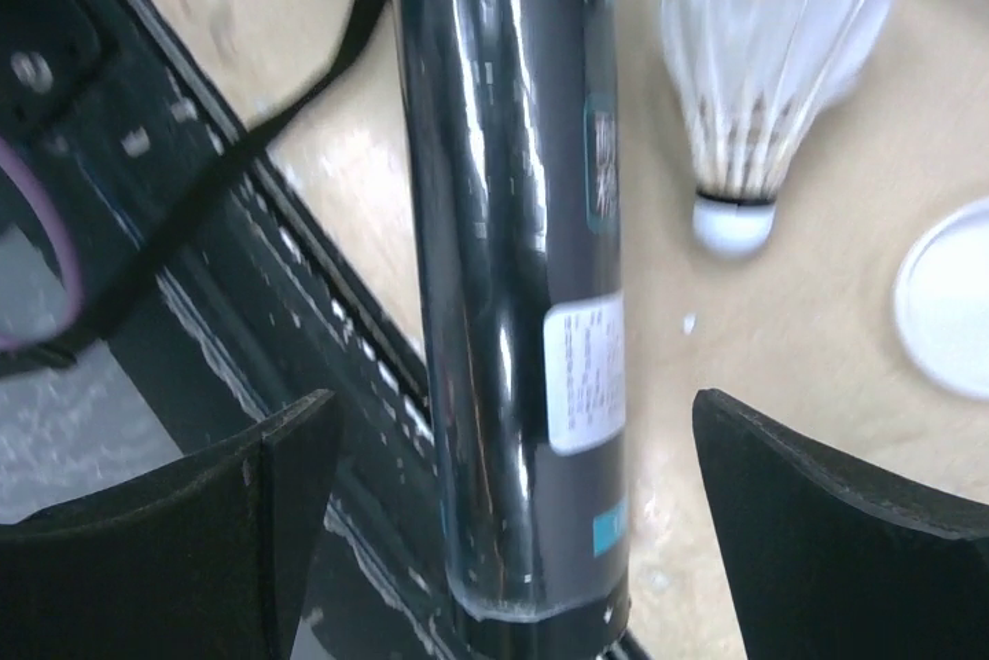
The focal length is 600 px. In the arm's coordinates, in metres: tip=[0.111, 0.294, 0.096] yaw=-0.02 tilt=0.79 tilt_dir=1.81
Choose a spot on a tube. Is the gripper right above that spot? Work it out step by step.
Tube: at (507, 206)
Where the gripper would land: (536, 382)
Error right in the image ≈ -0.007 m
Error up in the image ≈ 0.049 m
Image right, in the arm's axes = (cos(yaw), sin(yaw)) = (cos(-0.02), sin(-0.02)) = (1.000, -0.020)
Image up, in the arm's axes = (-sin(yaw), cos(yaw)) = (0.020, 1.000)
Move = error right * image right + error up * image up = -0.007 * (1.000, -0.020) + 0.049 * (0.020, 1.000) = (-0.006, 0.049) m
Target = tip + move = (0.111, 0.294) + (-0.006, 0.049) = (0.105, 0.343) m
Distance to move = sqrt((-0.006)^2 + 0.049^2) = 0.049 m
Lined up (within 0.02 m)? 0.049 >= 0.02, so no
